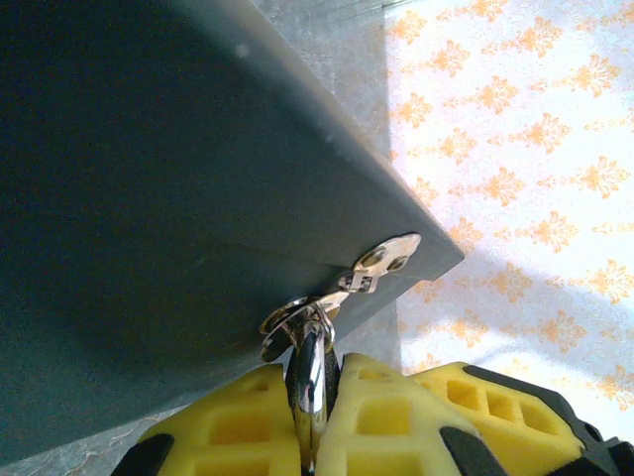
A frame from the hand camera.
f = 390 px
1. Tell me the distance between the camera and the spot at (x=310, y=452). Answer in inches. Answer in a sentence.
The camera sees the spot at (x=310, y=452) at a depth of 2.6 in.
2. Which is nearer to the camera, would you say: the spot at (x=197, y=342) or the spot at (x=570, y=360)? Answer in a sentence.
Of the spot at (x=570, y=360) and the spot at (x=197, y=342), the one nearer the lens is the spot at (x=197, y=342).
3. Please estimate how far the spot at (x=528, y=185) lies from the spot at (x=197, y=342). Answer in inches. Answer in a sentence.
The Euclidean distance from the spot at (x=528, y=185) to the spot at (x=197, y=342) measures 23.8 in.
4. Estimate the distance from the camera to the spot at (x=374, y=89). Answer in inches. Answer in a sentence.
Looking through the camera, the spot at (x=374, y=89) is about 21.4 in away.
